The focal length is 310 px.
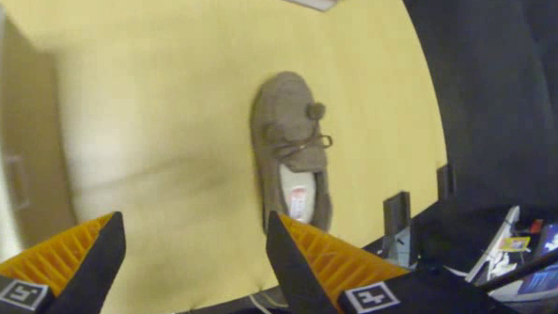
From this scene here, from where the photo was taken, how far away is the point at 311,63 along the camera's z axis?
435 millimetres

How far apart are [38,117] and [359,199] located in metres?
0.433

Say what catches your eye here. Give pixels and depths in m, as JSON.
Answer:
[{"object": "bench", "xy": [164, 63], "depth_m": 0.330}, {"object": "storage box", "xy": [5, 129], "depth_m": 0.138}]

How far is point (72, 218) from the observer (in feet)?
0.900

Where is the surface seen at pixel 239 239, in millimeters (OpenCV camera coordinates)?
(-44, 117, 367)

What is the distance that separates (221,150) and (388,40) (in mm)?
413

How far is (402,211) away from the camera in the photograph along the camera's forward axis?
1.650 feet

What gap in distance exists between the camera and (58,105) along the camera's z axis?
0.269 m

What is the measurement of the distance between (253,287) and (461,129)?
0.989 meters

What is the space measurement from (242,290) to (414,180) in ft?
1.185

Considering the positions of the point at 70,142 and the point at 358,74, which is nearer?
the point at 70,142

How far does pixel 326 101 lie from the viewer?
442 mm

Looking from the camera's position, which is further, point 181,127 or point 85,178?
point 181,127

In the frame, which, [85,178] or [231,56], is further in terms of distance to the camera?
[231,56]

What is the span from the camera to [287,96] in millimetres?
338

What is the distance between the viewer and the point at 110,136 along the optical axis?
0.976 ft

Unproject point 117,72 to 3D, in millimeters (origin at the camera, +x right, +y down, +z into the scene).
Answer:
(-182, -106, 302)

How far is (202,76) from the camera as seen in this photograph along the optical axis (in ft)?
1.157
